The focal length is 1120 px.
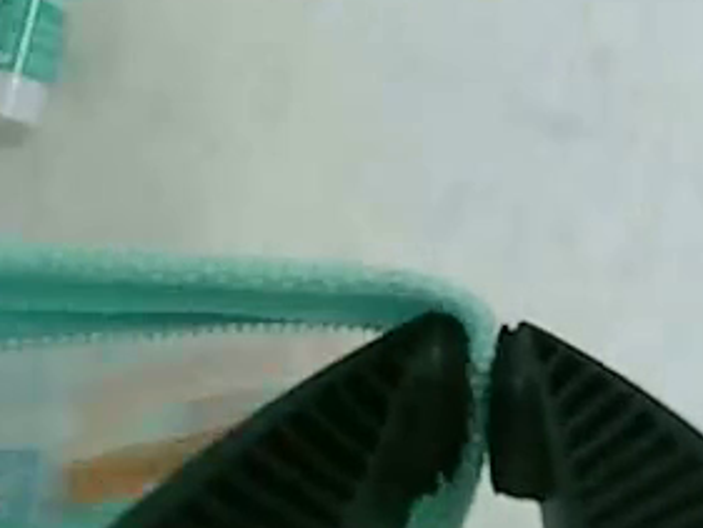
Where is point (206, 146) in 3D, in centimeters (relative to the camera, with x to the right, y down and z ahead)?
(-4.0, -3.3, 32.3)

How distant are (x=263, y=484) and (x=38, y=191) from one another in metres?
0.23

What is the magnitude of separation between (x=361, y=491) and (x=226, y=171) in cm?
22.0

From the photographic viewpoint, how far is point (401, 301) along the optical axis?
0.16 m

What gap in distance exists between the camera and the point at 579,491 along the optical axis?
0.11 meters

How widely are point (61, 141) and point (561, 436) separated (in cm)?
23.8

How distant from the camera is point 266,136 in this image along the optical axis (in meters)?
0.32

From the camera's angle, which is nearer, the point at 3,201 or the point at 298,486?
the point at 298,486

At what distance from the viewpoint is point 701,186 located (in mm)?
313

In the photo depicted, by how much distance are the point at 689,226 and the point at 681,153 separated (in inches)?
0.83

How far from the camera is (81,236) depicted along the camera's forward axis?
32.3 cm

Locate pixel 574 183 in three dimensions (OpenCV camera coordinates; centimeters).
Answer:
(6.3, -2.2, 31.5)

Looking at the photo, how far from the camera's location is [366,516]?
0.362 ft

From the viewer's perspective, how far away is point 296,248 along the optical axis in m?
0.32

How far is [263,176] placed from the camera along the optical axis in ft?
1.05

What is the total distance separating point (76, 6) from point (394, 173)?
10.0cm

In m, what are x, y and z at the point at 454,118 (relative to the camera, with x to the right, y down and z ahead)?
(0.029, -0.041, 0.318)

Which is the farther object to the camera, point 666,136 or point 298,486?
point 666,136

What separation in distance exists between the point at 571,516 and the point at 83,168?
0.24 meters

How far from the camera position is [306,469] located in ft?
0.37

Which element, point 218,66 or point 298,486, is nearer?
point 298,486
